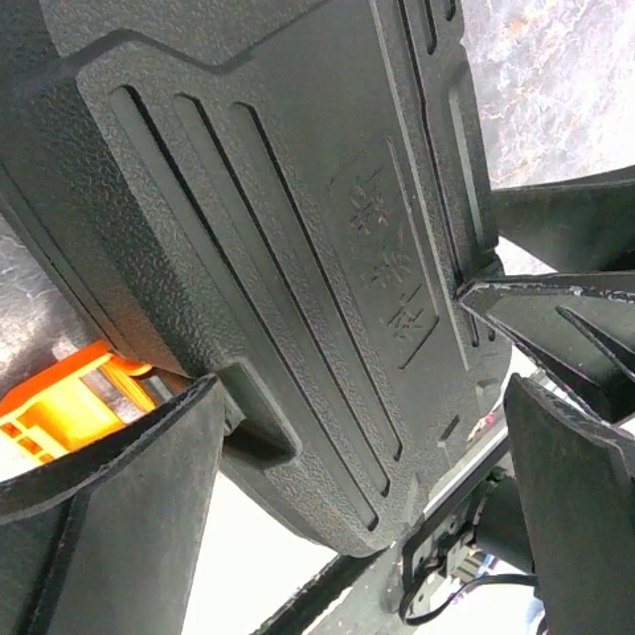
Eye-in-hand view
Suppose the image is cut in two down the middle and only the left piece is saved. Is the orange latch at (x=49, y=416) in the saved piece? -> Yes
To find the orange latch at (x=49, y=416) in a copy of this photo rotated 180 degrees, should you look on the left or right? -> Right
